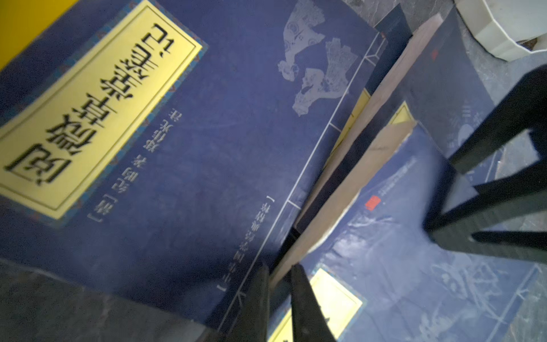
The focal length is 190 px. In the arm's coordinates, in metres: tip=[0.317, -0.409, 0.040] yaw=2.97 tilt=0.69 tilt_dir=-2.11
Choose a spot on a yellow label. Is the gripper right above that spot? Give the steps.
Yellow label: at (61, 140)
Going straight down, the gripper lands at: (275, 279)
Offset right in the picture ≈ -0.088 m
Offset up in the picture ≈ 0.058 m
Picture right, in the arm's axes = (cos(yaw), sin(yaw)) = (cos(2.97), sin(2.97)) = (-0.985, 0.171)
Picture up, in the arm's axes = (-sin(yaw), cos(yaw)) = (-0.171, -0.985)
Move = offset right × picture right + offset up × picture up = -0.088 × (-0.985, 0.171) + 0.058 × (-0.171, -0.985) = (0.077, -0.072) m
Target = tip + move = (0.317, -0.409) + (0.077, -0.072) = (0.394, -0.481) m
Length of the move = √(0.077² + (-0.072)²) = 0.105 m
Lined up (within 0.02 m)? 0.105 ≥ 0.02, so no
